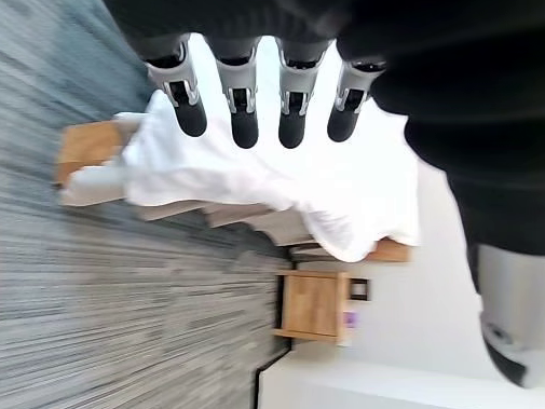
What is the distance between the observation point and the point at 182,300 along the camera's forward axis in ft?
3.62

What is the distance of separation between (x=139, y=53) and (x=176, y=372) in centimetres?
114.2

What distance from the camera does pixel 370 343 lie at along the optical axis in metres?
1.90

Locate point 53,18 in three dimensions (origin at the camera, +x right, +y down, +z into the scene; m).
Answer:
(-0.458, -0.389, 0.746)

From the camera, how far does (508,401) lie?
1387 millimetres

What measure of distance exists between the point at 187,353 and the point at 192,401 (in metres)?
0.17

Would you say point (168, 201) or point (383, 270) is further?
point (383, 270)

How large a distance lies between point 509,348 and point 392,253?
75.47 inches

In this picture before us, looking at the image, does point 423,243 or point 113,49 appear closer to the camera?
point 113,49

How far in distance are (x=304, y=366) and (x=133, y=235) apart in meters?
1.22

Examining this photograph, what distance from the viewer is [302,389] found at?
4.927 ft

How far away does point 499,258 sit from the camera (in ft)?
0.29

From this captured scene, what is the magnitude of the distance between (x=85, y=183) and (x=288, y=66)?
0.64 metres

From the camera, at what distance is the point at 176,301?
1076 millimetres

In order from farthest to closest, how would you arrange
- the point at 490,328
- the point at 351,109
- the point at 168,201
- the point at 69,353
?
the point at 69,353 → the point at 168,201 → the point at 351,109 → the point at 490,328

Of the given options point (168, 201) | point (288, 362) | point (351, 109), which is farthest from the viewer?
point (288, 362)

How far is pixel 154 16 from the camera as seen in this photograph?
0.08 meters

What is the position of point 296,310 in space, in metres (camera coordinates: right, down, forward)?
(0.130, 0.579, 1.814)

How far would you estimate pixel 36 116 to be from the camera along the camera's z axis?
0.70 m

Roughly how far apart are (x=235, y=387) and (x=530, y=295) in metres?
1.51

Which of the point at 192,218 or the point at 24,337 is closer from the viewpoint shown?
the point at 24,337

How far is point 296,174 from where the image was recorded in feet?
1.94

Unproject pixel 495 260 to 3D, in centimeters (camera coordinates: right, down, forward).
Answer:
(6.3, 1.6, 9.1)
